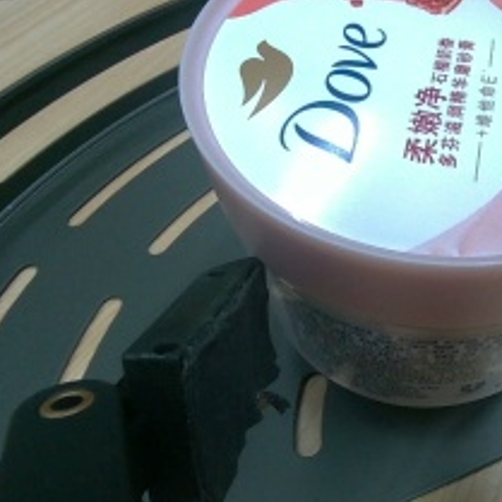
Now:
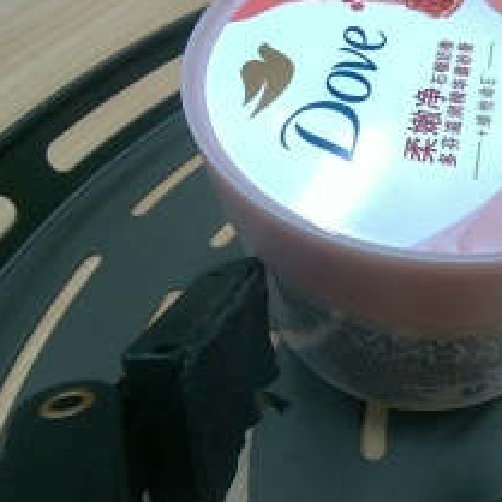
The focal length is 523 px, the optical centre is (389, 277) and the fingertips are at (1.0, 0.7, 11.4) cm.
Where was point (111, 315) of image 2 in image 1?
[47, 326]
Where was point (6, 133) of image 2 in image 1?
out of view
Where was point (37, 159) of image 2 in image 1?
out of view
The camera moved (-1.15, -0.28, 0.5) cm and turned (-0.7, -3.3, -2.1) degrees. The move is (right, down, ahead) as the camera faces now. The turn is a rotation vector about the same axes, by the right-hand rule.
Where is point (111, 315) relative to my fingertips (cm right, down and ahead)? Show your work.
Match in image 1: (47, 326)
Lens distortion: small
Corrected for the turn = (47, 326) rotated by (0.7, 3.3, 2.1) degrees = (87, 306)
Shift in x = 87 - 111 = -24 px
Pixels from centre = 87 - 389 = -302 px
Depth = (focal length × move right - pixels from centre × move ahead) / shift = (523 × (-1.15) - (-302) × 0.5) / (-24) = (-601.45 - (-151)) / (-24) = -450.45 / (-24) = 18.8 cm
Right of the camera = (x - centre x) × depth / focal length = (111 - 389) × 18.8 / 523 = -10.0 cm
Down from the camera = (y - centre y) × depth / focal length = (315 - 277) × 18.8 / 523 = 1.4 cm
From the fingertips = (right, down, depth) - fingertips = (-10.0, 1.4, 18.8) - (1.0, 0.7, 11.4) = (-11.0, 0.7, 7.4) cm
Would the fingertips close on that exact spot? no
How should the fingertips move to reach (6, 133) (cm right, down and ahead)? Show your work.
Match in image 1: out of view, so can't triangulate
Estimated depth ≈ 18.4 cm
Right of the camera = (x - centre x) × depth / focal length = (6 - 389) × 18.4 / 523 = -13.5 cm
Down from the camera = (y - centre y) × depth / focal length = (133 - 277) × 18.4 / 523 = -5.1 cm
From the fingertips = (right, down, depth) - fingertips = (-13.5, -5.1, 18.4) - (1.0, 0.7, 11.4) = (-14.5, -5.8, 7.0) cm
Would the fingertips close on that exact spot? no
